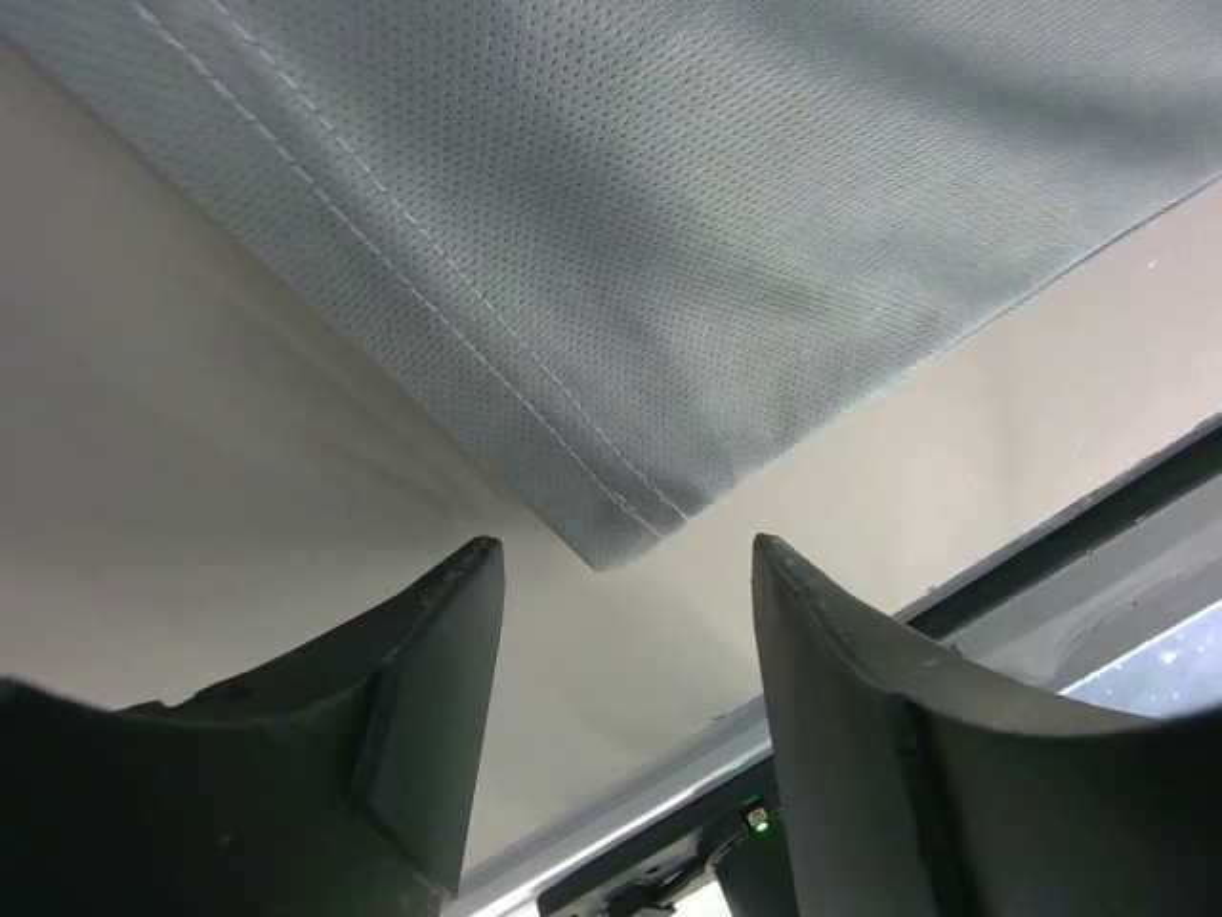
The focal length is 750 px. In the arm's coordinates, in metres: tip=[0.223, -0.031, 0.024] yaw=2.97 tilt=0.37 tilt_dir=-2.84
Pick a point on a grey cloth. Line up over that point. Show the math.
Grey cloth: pixel (642, 237)
Going straight down, the gripper lands at: (606, 513)
Gap right in the image: about 0.008 m
Gap up in the image: about 0.060 m
Image right, in the arm's axes = (cos(yaw), sin(yaw)) = (cos(2.97), sin(2.97)) = (-0.985, 0.171)
Image up, in the arm's axes = (-sin(yaw), cos(yaw)) = (-0.171, -0.985)
Move = gap right * image right + gap up * image up = 0.008 * (-0.985, 0.171) + 0.060 * (-0.171, -0.985) = (-0.018, -0.058) m
New position = tip + move = (0.223, -0.031) + (-0.018, -0.058) = (0.205, -0.089) m
Length of the move = sqrt((-0.018)^2 + (-0.058)^2) = 0.061 m
Lined up to begin with (within 0.02 m)? 0.061 >= 0.02, so no
